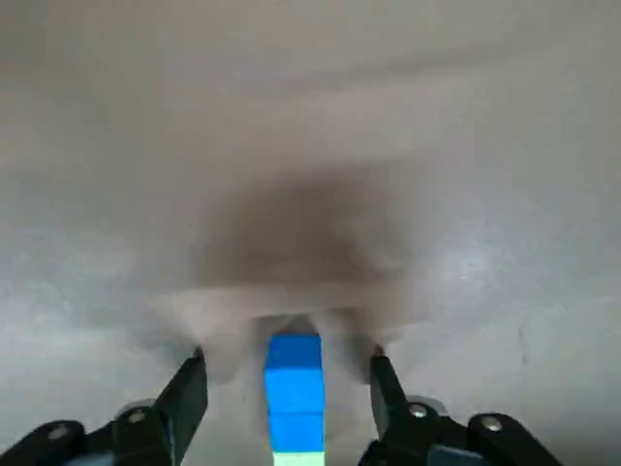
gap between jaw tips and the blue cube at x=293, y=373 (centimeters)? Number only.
3.4
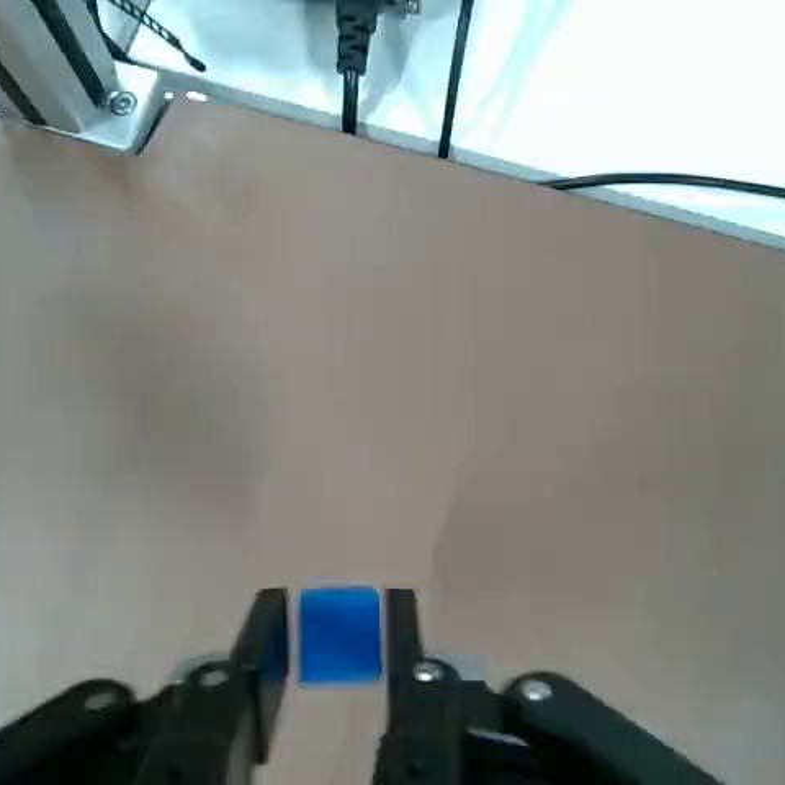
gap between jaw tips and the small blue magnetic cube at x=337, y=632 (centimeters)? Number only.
0.9
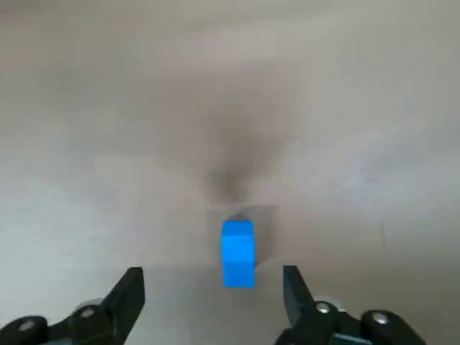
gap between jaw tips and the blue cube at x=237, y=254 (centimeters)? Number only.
1.7
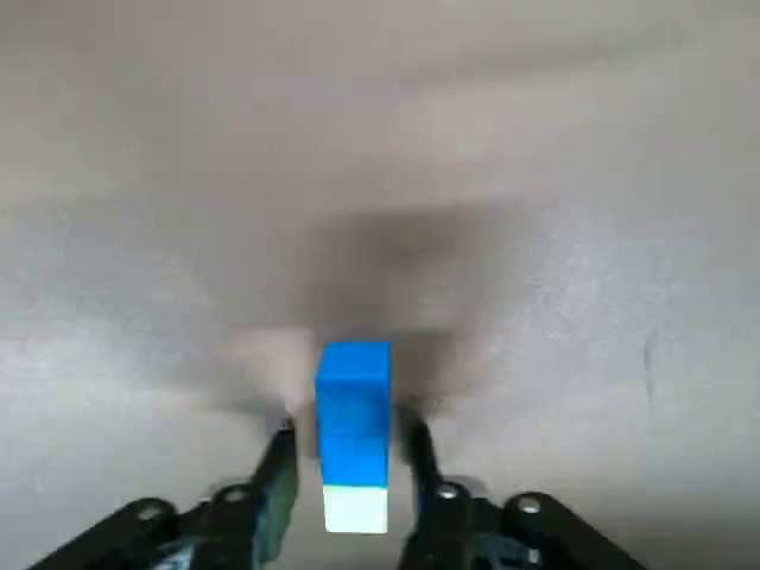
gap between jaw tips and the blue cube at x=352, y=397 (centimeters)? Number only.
4.3
